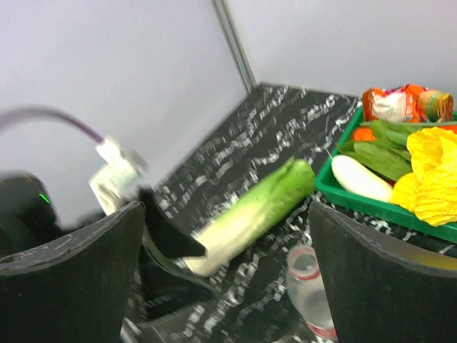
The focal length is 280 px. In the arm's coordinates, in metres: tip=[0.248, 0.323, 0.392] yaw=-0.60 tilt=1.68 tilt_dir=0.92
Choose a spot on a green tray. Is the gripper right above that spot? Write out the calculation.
Green tray: at (327, 185)
Going straight down, the gripper lands: below the image
Gap right in the image ≈ 0.066 m
Gap up in the image ≈ 0.273 m
Image right, in the arm's axes = (cos(yaw), sin(yaw)) = (cos(-0.60), sin(-0.60)) = (0.825, -0.565)
Image up, in the arm's axes = (-sin(yaw), cos(yaw)) = (0.565, 0.825)
Move = gap right * image right + gap up * image up = 0.066 * (0.825, -0.565) + 0.273 * (0.565, 0.825) = (0.209, 0.188) m
Goal = tip + move = (0.248, 0.323) + (0.209, 0.188) = (0.457, 0.511) m
Length of the move = sqrt(0.209^2 + 0.188^2) = 0.281 m
Lined up (within 0.02 m)? 0.281 >= 0.02, so no
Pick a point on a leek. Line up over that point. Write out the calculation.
Leek: at (264, 205)
Going straight down, the gripper lands: below the image
Gap right in the image ≈ -0.052 m
Gap up in the image ≈ 0.241 m
Image right, in the arm's axes = (cos(yaw), sin(yaw)) = (cos(-0.60), sin(-0.60)) = (0.825, -0.565)
Image up, in the arm's axes = (-sin(yaw), cos(yaw)) = (0.565, 0.825)
Move = gap right * image right + gap up * image up = -0.052 * (0.825, -0.565) + 0.241 * (0.565, 0.825) = (0.093, 0.228) m
Goal = tip + move = (0.248, 0.323) + (0.093, 0.228) = (0.341, 0.551) m
Length of the move = sqrt(0.093^2 + 0.228^2) = 0.246 m
Lined up before moving (within 0.02 m)? 0.246 >= 0.02, so no
